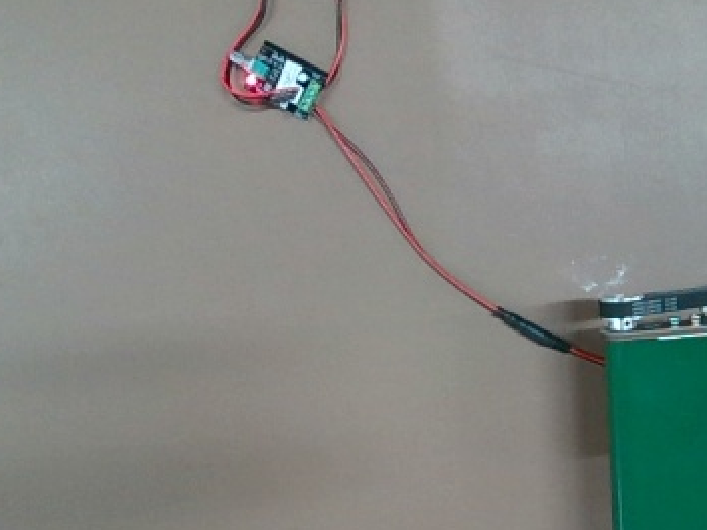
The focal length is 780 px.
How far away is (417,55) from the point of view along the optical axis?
0.544m

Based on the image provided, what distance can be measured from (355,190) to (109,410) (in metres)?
0.242

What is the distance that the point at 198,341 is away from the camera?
1.867 feet

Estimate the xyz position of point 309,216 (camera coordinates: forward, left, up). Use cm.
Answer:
(55.7, 3.1, 3.3)

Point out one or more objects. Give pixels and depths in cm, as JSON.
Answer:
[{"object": "small circuit board", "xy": [285, 79], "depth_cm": 54.0}]

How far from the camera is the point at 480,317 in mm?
556

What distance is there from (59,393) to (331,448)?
0.203 m

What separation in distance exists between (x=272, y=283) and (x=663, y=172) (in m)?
0.286

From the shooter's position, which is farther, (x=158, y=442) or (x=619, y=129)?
(x=158, y=442)

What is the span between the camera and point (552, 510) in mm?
565

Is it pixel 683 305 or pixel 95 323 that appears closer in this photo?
pixel 683 305

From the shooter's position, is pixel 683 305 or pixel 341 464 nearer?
pixel 683 305

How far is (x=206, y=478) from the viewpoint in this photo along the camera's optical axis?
577mm

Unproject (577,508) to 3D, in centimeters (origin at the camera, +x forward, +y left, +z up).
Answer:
(56.4, -16.7, -18.3)

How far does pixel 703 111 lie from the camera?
0.536m

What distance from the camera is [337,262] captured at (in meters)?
0.559

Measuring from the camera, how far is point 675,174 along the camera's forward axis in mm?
540

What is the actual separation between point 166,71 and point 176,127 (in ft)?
0.126
